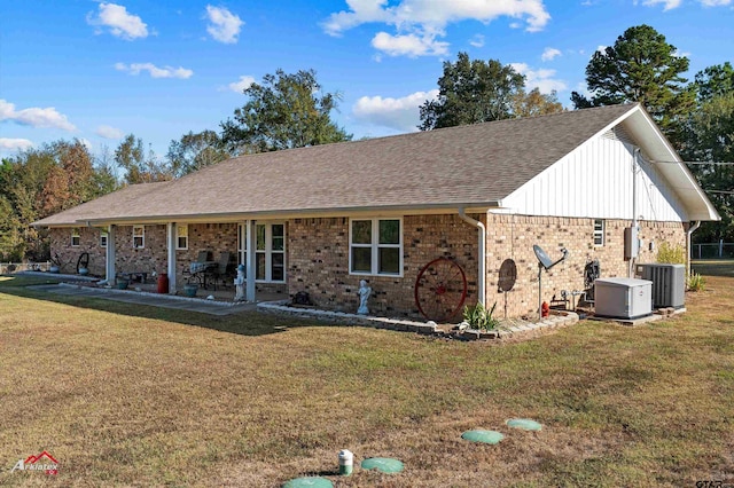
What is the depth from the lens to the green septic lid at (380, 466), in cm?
437.5
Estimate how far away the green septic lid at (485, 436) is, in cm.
500.0
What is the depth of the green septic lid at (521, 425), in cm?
532.8
